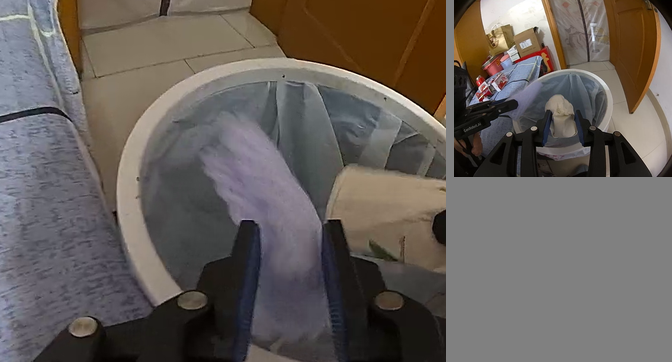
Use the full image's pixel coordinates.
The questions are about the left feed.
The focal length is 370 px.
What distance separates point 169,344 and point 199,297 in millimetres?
16

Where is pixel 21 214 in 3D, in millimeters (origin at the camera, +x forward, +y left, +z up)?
(162, 101, -19)

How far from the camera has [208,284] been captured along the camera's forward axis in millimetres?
91

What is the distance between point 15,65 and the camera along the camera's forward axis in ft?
0.779

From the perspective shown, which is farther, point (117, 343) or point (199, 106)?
point (199, 106)

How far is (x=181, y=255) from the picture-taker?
0.247m

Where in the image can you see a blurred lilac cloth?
(263, 189)

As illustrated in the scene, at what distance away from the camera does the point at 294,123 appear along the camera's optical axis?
298 mm

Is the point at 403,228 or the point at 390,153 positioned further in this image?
the point at 390,153

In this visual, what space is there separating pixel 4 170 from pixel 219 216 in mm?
177

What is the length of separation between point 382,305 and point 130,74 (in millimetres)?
1126

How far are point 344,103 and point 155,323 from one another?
25.9 centimetres

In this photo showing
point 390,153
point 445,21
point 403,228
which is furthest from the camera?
point 445,21

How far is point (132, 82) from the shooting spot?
1.065 metres

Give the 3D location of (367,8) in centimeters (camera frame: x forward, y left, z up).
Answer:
(78.1, -35.0, 42.9)

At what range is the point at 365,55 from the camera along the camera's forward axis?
2.696 feet

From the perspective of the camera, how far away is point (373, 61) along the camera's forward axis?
79.7 cm

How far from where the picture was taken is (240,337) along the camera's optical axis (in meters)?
0.075
